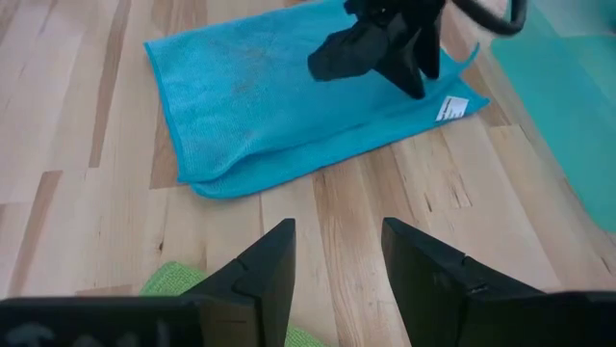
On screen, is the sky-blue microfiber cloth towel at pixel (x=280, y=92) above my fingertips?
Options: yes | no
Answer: yes
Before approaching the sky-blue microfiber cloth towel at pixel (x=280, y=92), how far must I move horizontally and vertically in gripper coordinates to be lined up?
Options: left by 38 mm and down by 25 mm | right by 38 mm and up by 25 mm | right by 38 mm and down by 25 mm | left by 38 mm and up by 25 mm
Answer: left by 38 mm and up by 25 mm
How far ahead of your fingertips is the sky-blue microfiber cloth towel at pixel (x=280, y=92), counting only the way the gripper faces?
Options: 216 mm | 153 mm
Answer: 216 mm
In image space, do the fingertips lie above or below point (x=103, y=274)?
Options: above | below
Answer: above
